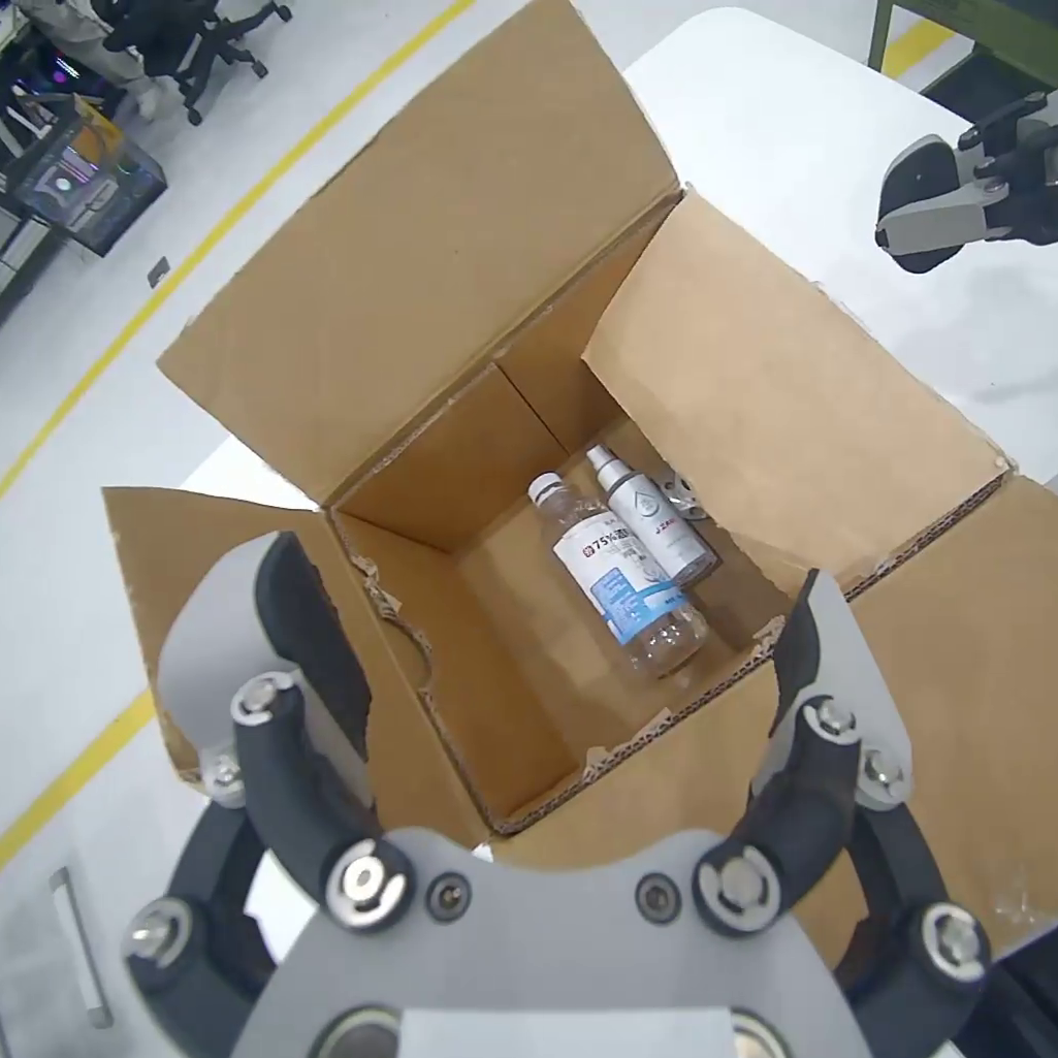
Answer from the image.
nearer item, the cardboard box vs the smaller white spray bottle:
The cardboard box.
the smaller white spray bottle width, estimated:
38 mm.
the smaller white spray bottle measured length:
141 mm.
